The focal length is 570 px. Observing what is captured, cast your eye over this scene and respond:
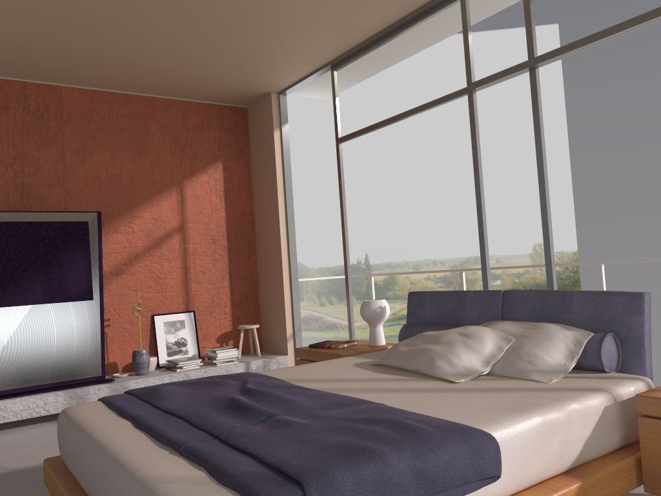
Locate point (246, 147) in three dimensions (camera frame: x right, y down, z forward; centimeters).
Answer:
(-98, -118, 674)

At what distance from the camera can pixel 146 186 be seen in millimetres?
6031

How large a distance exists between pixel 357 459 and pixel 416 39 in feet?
14.2

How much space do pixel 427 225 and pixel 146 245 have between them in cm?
1789

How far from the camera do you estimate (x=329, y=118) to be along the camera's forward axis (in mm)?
23394

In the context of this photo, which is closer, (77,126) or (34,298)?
(34,298)

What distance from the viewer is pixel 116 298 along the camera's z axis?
19.0ft

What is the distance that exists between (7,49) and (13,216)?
4.57ft

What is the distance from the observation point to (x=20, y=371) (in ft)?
15.8

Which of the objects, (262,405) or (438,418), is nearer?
(438,418)

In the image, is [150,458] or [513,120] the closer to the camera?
[150,458]

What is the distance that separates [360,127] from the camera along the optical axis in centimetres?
2327

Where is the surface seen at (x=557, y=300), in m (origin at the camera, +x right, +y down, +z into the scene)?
(1.24, 0.29, 3.13)

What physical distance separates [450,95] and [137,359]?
12.2 feet

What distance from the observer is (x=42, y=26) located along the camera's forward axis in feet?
14.3

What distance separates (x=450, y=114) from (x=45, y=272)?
20.2 m

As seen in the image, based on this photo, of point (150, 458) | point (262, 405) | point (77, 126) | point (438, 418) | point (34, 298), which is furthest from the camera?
point (77, 126)

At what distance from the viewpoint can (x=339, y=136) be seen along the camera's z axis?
5543 millimetres

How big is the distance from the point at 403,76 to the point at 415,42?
1884 centimetres

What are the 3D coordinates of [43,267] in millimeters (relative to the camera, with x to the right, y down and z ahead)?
(-2525, 173, 5037)

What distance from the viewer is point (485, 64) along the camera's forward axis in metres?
22.9

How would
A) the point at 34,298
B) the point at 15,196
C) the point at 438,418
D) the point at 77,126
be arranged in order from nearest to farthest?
the point at 438,418 → the point at 34,298 → the point at 15,196 → the point at 77,126

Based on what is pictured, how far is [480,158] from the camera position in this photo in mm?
4098
